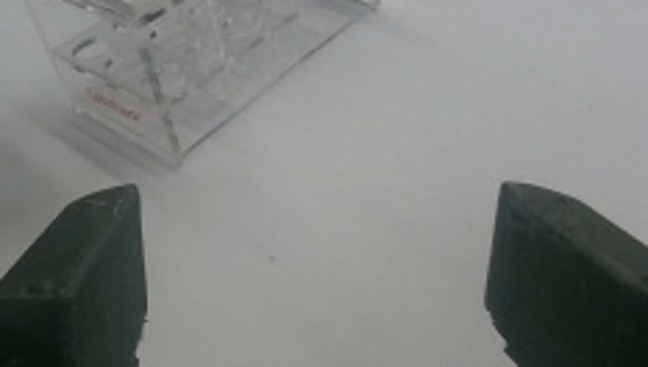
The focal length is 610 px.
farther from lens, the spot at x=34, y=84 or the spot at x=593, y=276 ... the spot at x=34, y=84
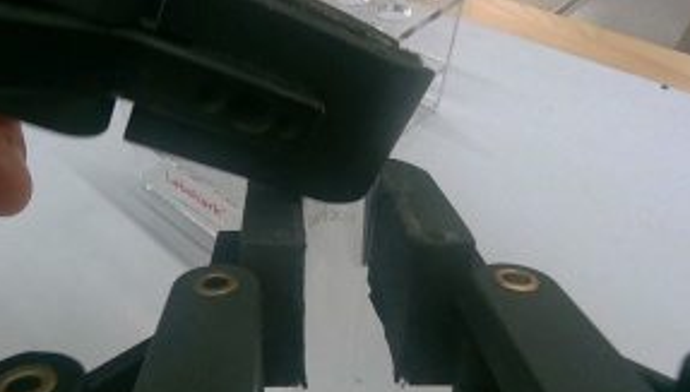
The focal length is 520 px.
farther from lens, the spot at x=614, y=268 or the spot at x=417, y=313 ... the spot at x=614, y=268
